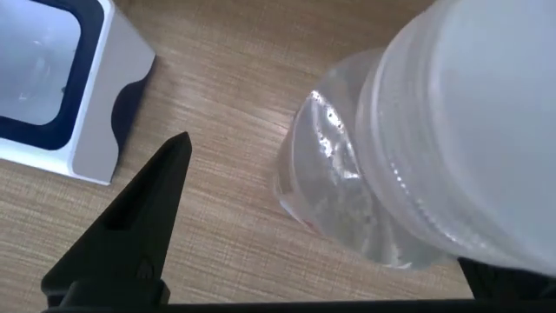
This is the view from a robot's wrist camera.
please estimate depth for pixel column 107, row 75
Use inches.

6.7 inches

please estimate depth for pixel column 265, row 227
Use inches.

8.1 inches

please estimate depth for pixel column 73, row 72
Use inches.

6.3 inches

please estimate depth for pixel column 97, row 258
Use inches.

2.7 inches

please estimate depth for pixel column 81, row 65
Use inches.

6.3 inches

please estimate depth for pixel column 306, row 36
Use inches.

9.1 inches

